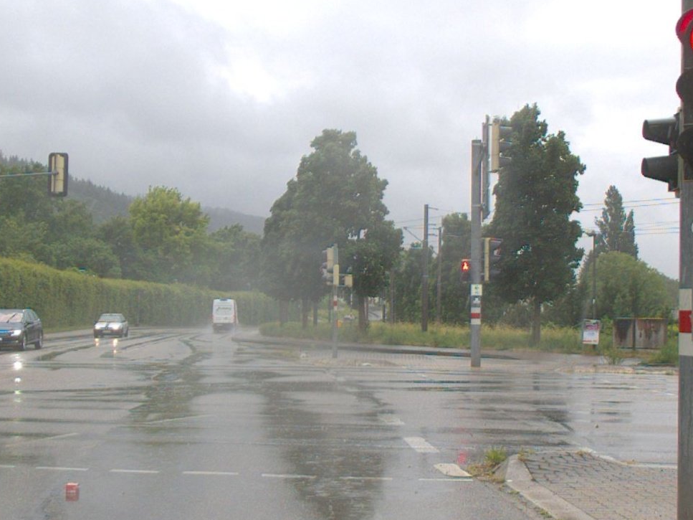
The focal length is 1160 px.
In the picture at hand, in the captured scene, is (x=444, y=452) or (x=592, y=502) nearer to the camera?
(x=592, y=502)

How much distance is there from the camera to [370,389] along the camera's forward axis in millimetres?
21815

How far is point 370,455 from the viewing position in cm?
1182

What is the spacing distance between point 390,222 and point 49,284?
92.8 feet

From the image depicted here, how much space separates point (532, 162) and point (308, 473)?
3669cm

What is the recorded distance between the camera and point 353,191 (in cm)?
5325

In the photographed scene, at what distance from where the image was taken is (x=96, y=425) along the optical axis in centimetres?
1410

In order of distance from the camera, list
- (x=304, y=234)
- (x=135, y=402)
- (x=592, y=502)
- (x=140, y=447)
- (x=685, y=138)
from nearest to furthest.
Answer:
(x=685, y=138) < (x=592, y=502) < (x=140, y=447) < (x=135, y=402) < (x=304, y=234)

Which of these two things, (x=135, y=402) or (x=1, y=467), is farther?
(x=135, y=402)

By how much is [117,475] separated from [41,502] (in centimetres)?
145

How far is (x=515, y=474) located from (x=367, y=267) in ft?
141

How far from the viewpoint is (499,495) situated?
30.7ft

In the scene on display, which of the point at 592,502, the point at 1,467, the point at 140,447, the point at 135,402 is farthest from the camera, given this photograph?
the point at 135,402

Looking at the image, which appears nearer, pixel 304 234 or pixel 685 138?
pixel 685 138

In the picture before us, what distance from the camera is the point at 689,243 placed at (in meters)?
8.29

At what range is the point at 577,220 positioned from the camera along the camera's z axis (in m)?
47.3

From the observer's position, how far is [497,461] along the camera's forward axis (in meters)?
11.4

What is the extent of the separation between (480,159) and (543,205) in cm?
1698

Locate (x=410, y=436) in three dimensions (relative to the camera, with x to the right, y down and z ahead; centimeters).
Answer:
(73, 194, 1337)

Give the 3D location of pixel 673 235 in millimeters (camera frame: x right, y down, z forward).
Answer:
(2330, -164, 8476)

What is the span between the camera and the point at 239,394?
772 inches

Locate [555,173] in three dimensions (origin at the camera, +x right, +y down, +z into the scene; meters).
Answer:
(8.13, -3.19, 46.10)

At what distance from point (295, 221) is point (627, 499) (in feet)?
147
